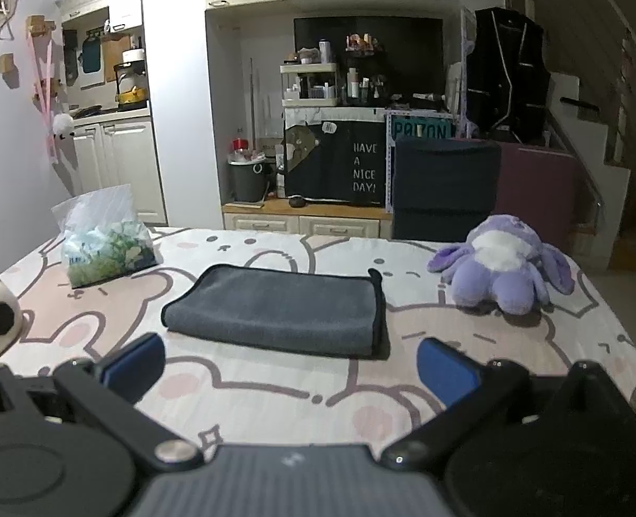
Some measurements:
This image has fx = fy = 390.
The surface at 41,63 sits 36.7 in from the camera.
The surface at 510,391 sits 3.0 in from the camera.
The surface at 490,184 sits 50.4 in from the camera.
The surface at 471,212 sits 52.5 in from the camera.
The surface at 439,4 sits 69.0 in from the camera.
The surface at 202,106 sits 84.6 in from the camera.
